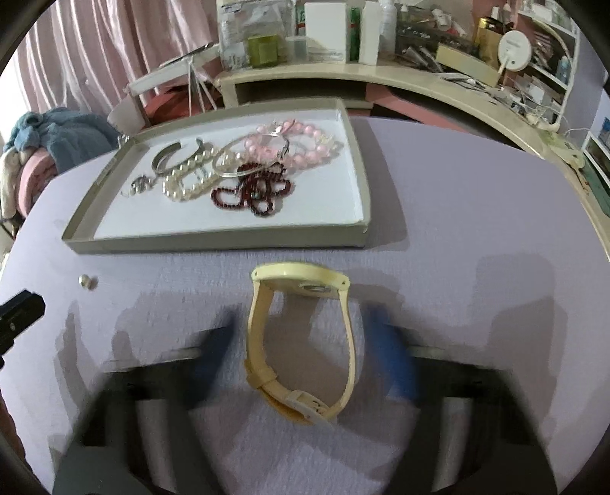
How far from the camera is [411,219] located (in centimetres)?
16.2

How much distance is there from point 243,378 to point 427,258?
0.137 m

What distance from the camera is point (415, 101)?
437 mm

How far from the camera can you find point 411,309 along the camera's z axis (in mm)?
126

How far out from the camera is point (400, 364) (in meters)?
0.075

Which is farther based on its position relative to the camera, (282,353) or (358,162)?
(358,162)

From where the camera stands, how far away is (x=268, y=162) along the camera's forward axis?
0.195m

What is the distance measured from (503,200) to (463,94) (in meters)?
0.438

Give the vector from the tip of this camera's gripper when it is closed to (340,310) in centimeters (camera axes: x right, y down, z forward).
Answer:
(1.9, -0.1, 0.0)

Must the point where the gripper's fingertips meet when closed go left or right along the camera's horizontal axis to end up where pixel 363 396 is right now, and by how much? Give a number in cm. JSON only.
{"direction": "right", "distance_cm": 2.9}

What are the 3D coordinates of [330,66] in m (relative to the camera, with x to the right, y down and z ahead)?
(0.066, -0.452, 0.457)

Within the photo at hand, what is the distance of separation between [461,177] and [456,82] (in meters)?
0.548

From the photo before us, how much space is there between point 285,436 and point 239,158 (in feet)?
0.715

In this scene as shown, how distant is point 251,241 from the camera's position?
142mm

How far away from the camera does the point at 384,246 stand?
0.495 ft

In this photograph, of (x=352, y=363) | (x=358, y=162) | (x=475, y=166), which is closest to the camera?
(x=352, y=363)

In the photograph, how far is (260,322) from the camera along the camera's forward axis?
0.111 metres

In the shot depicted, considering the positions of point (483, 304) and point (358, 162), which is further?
point (358, 162)

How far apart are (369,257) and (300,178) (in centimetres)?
8.9

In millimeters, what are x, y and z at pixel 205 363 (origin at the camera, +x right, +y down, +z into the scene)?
(-38, 45, 78)

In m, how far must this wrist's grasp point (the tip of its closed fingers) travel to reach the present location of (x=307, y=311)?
0.002

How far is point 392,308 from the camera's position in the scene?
0.418ft

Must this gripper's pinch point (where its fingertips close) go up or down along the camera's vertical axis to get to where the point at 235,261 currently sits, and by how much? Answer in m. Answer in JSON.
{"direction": "up", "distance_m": 0.027}

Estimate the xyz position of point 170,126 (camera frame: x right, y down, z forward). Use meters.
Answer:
(-0.179, -0.163, 0.247)

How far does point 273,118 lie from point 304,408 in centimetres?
27.6

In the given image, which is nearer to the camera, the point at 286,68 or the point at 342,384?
the point at 342,384

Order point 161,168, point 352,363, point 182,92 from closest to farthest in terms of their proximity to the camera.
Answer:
point 352,363, point 161,168, point 182,92
